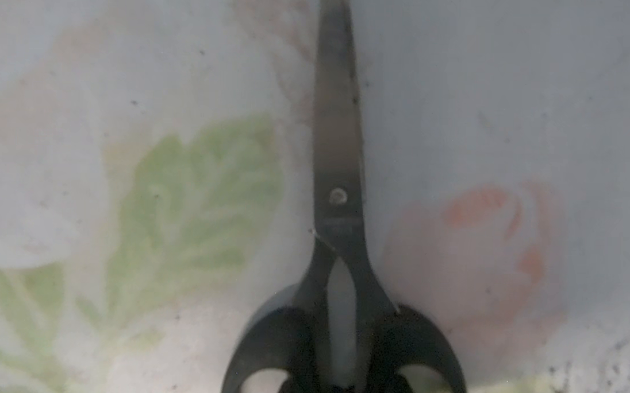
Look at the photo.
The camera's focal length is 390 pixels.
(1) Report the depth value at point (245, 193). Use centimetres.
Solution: Somewhere near 7.5 centimeters.
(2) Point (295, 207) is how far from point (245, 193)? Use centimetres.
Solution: Looks like 1.0 centimeters.
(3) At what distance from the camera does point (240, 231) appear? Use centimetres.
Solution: The camera is 7.8 centimeters from point (240, 231).
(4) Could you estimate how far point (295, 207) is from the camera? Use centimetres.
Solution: Depth: 7.6 centimeters.
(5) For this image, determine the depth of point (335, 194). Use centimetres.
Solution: Roughly 7.2 centimeters from the viewpoint.
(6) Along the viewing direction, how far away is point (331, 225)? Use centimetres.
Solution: Depth: 7.5 centimeters.
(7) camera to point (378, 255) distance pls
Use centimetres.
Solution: Point (378, 255) sits about 7.9 centimeters away.
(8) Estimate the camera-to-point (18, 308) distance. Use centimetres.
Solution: 8.8 centimeters.
